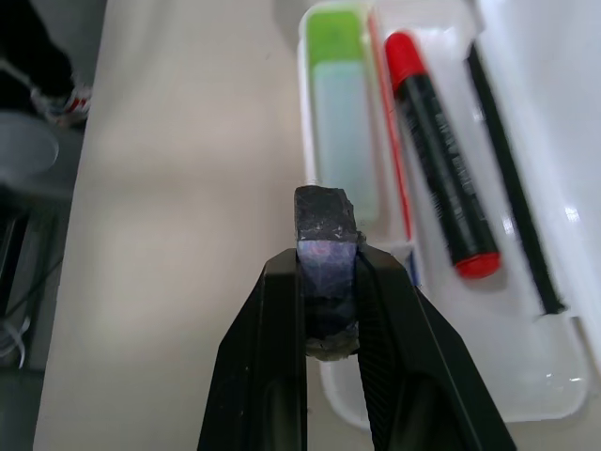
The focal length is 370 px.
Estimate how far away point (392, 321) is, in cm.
6.6
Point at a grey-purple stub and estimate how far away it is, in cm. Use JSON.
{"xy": [323, 247], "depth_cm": 8.7}
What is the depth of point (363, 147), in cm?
17.4
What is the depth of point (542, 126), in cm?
16.4
